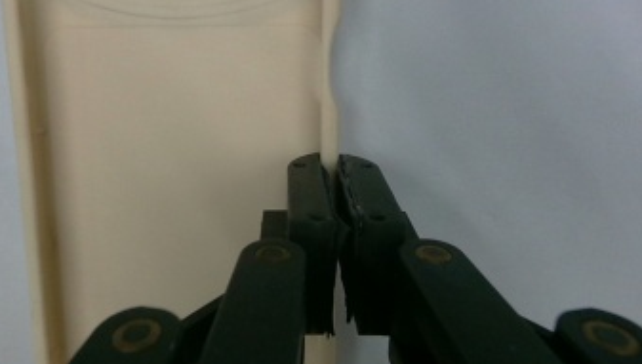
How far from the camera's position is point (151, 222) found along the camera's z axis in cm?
9.6

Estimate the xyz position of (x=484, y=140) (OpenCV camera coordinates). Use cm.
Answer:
(4.3, -1.1, 11.2)

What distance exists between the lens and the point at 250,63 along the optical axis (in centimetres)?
9.0

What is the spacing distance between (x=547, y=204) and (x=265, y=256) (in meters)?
0.086

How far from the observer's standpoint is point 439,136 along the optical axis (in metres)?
0.111

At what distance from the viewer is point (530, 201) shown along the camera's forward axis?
115 mm

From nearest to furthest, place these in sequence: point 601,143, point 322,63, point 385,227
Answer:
1. point 385,227
2. point 322,63
3. point 601,143

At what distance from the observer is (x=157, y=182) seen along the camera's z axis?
95 millimetres

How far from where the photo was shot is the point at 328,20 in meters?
0.093

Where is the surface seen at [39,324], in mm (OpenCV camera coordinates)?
(-70, 36, 100)

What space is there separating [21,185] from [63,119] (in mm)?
20

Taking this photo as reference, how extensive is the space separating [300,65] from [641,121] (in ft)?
0.301

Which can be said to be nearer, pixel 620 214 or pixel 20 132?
pixel 20 132

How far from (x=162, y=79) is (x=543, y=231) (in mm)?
106

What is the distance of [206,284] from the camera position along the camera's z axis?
0.100m

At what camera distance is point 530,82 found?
4.32 inches

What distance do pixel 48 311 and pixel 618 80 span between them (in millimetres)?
155

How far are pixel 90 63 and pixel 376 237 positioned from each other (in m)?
0.073

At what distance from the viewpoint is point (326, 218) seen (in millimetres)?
69

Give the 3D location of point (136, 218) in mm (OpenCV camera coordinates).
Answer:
(-44, 9, 96)

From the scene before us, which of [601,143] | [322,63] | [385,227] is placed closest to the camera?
[385,227]

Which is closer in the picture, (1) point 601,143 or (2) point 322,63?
(2) point 322,63

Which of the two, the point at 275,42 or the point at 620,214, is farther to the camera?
the point at 620,214
